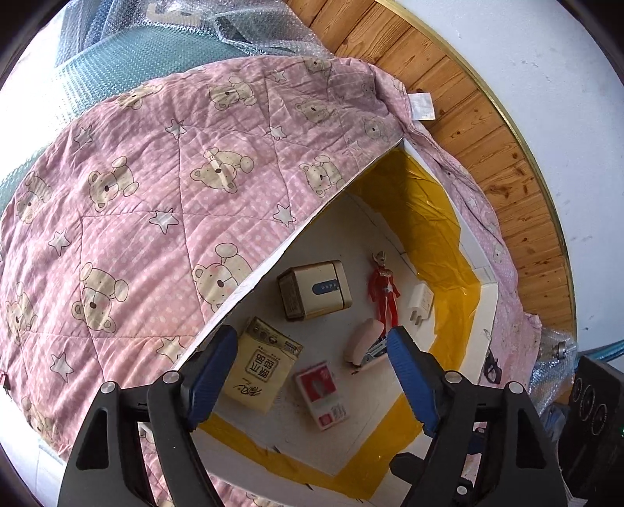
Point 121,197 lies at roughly 18 cm from the camera.
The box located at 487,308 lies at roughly 23 cm from the camera.
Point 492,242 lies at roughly 49 cm from the camera.
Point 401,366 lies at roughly 9 cm from the camera.
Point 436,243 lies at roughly 28 cm from the camera.
